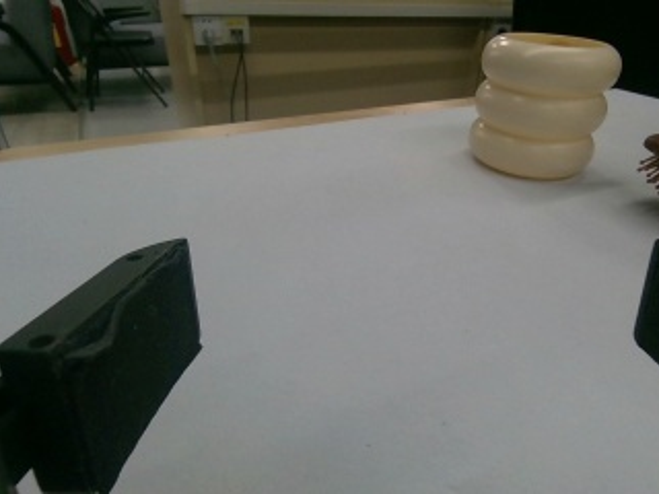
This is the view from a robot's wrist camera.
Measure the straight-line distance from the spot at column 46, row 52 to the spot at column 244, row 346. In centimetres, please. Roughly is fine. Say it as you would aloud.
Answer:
Three hundred forty-three centimetres.
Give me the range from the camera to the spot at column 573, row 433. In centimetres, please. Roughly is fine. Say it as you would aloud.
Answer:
Sixteen centimetres.
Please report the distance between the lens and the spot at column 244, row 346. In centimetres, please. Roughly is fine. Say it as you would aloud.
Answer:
Twenty centimetres.
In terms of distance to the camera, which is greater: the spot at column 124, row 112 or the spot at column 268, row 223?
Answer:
The spot at column 124, row 112.
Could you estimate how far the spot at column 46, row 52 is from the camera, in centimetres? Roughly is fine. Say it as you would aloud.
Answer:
Two hundred ninety centimetres.
